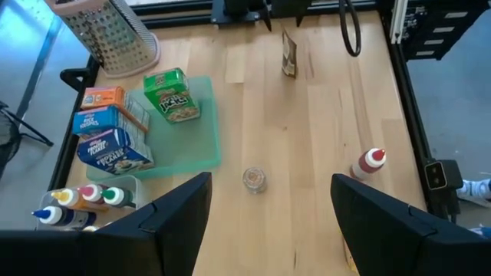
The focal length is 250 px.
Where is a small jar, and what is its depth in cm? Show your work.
Position in the image: (255, 176)
Opposite edges: (245, 185), (264, 175)
Size in pixels = √((264 − 245)² + (185 − 175)²) = 21 px
Actual size ≈ 3.7 cm
Distance from the camera = focal length × actual size ÷ size in pixels = 250 × 3.7 ÷ 21 = 44.0 cm
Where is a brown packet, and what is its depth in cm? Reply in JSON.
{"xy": [288, 65], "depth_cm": 52.9}
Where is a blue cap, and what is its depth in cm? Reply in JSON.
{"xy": [41, 214], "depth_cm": 39.2}
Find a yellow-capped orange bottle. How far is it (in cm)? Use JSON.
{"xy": [69, 196], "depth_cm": 41.2}
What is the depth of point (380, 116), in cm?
50.5
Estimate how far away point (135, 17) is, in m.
0.56
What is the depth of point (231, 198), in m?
0.48
